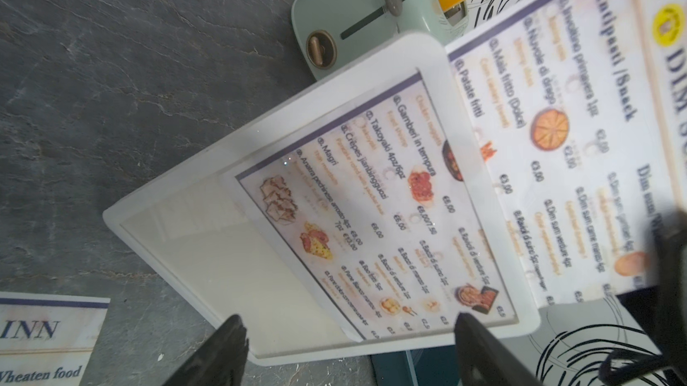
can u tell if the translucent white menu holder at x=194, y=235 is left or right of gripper That's left.
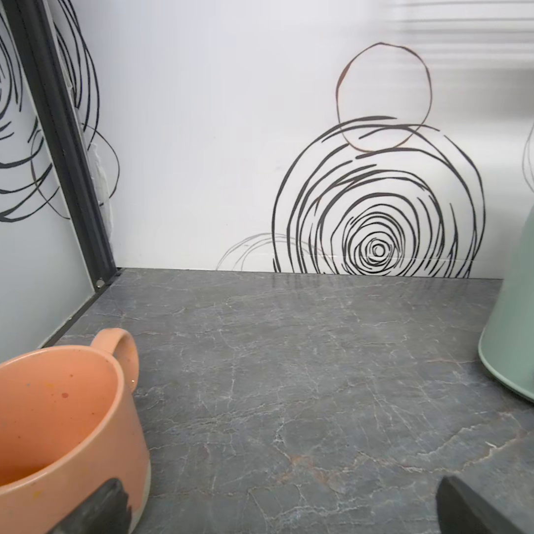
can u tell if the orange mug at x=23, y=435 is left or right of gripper That's left.
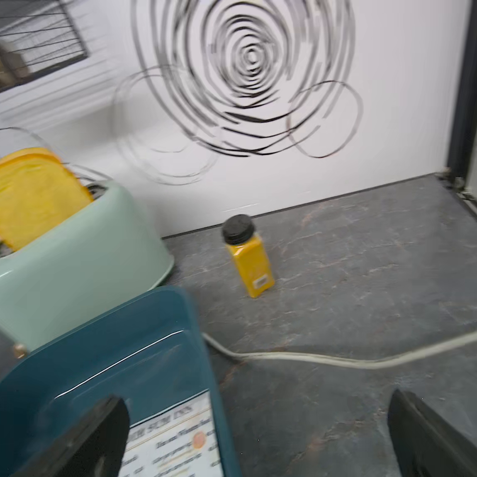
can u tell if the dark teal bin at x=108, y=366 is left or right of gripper That's left.
